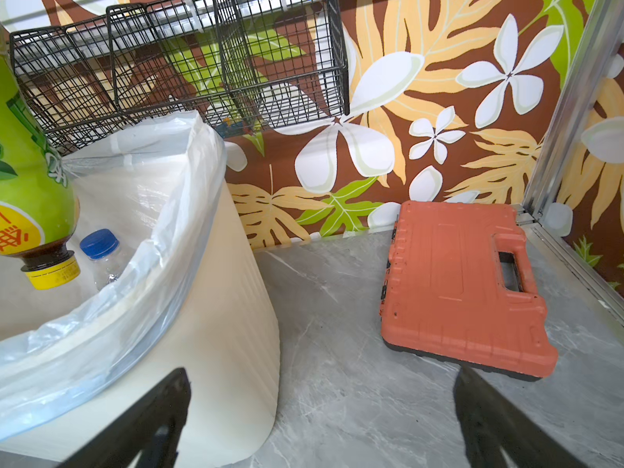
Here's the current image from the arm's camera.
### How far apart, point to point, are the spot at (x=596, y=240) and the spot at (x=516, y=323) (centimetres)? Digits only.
28.1

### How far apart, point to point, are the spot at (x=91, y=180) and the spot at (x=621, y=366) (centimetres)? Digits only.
64.1

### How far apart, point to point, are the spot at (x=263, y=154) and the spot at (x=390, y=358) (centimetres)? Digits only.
37.4

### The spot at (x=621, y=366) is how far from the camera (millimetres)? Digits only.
302

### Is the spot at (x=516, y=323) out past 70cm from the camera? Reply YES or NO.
NO.

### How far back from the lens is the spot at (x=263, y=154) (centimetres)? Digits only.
47.9

